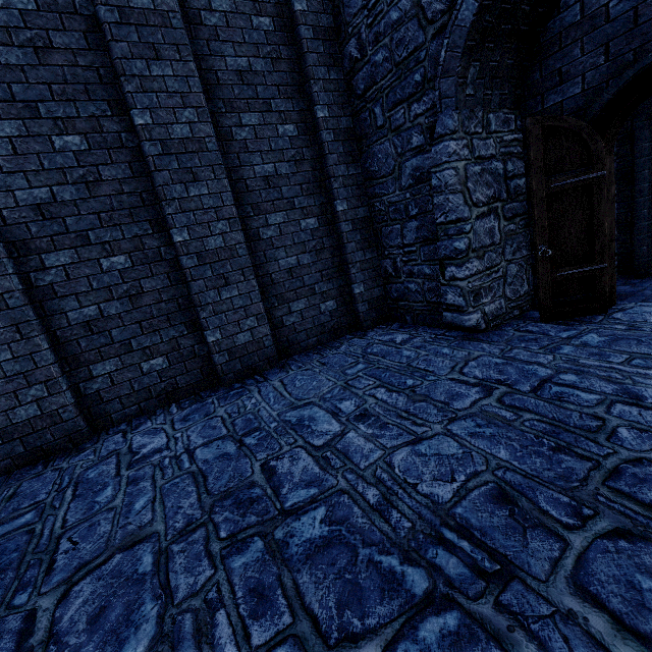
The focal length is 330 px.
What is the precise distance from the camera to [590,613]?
1413 millimetres

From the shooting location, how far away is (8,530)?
2891mm

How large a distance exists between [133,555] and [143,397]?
2827 millimetres

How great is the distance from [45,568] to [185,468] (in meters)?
1.12

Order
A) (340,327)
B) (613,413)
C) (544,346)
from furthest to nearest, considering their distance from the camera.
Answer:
(340,327) > (544,346) > (613,413)

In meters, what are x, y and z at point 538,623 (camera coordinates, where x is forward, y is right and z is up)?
(1.42, 0.93, -1.30)

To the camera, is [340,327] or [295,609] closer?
[295,609]

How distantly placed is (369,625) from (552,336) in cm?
395

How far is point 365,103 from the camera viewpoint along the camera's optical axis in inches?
209

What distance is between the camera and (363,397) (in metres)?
3.74

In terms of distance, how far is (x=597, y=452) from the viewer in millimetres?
2234

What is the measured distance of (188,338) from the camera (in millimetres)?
4949

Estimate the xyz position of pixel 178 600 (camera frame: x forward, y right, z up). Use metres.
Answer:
(1.90, -0.86, -1.60)

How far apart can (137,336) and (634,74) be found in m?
6.71

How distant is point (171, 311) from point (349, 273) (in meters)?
3.07

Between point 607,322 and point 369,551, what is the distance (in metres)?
4.28

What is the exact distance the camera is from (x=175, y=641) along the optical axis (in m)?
1.69

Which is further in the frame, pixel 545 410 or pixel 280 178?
pixel 280 178

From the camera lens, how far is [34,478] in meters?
3.69

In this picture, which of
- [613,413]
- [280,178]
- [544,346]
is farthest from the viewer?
[280,178]

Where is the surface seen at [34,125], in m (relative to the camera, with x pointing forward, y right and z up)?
(3.87, -3.46, 2.38)

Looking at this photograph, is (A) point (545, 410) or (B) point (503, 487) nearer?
(B) point (503, 487)

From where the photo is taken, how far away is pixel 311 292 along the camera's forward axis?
231 inches
